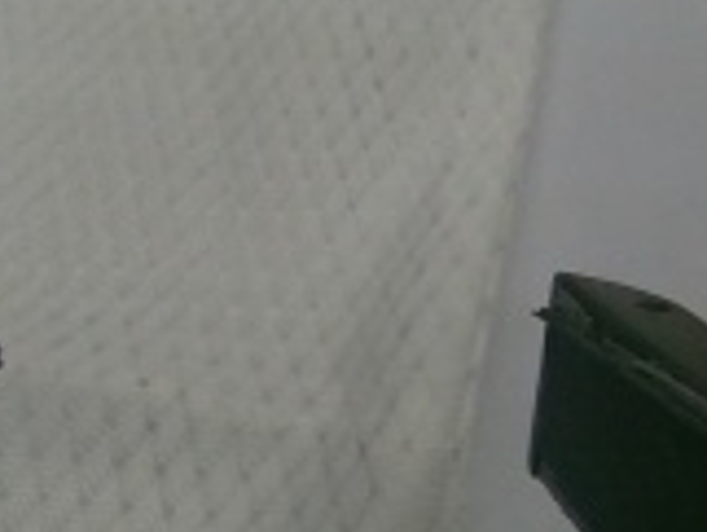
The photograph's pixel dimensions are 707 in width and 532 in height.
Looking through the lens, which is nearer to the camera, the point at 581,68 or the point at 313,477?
the point at 313,477

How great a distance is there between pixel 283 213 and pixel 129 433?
0.052m

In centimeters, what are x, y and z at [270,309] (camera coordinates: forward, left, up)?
(17.5, 1.6, -0.8)

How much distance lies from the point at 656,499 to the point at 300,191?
0.113 meters

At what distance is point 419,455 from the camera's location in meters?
0.167

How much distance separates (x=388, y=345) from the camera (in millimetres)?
174

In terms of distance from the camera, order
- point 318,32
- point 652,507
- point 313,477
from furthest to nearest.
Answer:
point 318,32 → point 313,477 → point 652,507

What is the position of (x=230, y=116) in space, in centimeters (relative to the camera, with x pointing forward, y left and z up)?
(19.5, 2.5, 3.0)

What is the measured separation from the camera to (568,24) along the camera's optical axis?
21.5 cm

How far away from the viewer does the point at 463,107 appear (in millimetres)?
199

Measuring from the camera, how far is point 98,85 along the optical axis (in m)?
0.194

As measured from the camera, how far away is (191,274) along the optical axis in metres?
0.177

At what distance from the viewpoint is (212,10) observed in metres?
0.206

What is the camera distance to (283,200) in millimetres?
187

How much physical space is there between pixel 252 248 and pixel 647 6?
10.3 centimetres

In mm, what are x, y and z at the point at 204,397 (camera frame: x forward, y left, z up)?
(167, 26, -23)

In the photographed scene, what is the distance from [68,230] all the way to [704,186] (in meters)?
0.124

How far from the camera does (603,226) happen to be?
19.4 cm

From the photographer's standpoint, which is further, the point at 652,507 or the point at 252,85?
the point at 252,85

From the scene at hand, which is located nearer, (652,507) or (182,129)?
(652,507)

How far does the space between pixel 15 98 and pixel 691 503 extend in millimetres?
155

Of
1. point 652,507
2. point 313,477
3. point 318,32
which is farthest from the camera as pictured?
point 318,32

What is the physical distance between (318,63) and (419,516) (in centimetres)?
9.5
